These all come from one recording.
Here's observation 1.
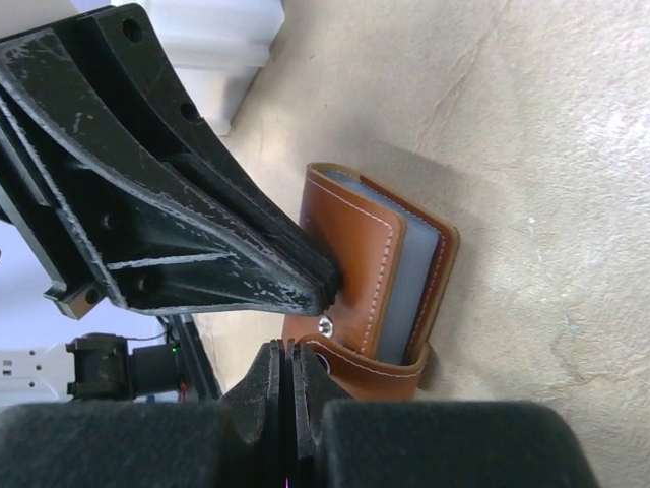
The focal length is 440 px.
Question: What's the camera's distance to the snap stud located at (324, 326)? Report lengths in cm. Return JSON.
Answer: {"estimate_cm": 16.2}

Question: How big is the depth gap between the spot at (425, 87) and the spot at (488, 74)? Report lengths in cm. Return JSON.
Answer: {"estimate_cm": 2.2}

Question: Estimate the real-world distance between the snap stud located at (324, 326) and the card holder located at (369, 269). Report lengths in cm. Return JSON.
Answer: {"estimate_cm": 3.3}

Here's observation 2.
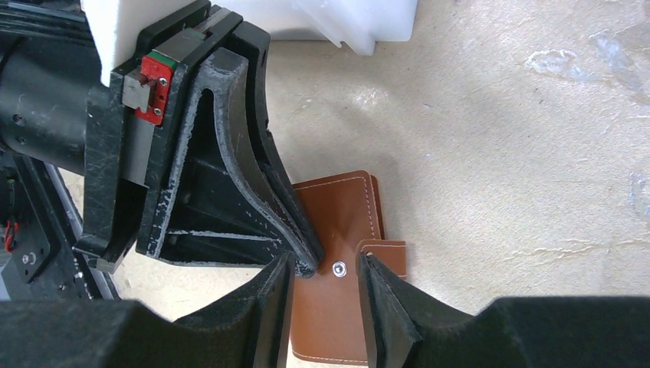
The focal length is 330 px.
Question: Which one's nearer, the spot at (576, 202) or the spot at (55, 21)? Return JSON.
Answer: {"estimate": "spot at (55, 21)"}

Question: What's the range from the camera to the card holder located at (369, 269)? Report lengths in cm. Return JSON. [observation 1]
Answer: {"estimate_cm": 14.2}

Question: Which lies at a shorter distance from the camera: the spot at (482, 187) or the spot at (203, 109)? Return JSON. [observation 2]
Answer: {"estimate": "spot at (203, 109)"}

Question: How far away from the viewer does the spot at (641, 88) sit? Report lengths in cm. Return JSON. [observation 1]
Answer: {"estimate_cm": 9.5}

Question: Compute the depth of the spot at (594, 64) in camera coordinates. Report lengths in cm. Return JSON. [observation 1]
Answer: {"estimate_cm": 10.3}

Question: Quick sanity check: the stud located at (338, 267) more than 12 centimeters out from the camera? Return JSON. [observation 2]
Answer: {"estimate": true}

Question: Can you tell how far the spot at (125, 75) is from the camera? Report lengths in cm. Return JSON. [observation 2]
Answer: {"estimate_cm": 8.5}

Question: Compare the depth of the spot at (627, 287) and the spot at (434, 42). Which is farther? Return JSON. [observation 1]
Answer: {"estimate": "spot at (434, 42)"}

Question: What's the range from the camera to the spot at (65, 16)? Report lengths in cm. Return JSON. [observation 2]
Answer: {"estimate_cm": 10.5}

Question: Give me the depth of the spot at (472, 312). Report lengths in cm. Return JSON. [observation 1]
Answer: {"estimate_cm": 13.9}

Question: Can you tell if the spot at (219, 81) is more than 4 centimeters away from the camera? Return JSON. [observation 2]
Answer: {"estimate": true}

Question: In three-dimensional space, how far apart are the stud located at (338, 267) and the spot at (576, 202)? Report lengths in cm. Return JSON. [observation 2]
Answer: {"estimate_cm": 12.4}

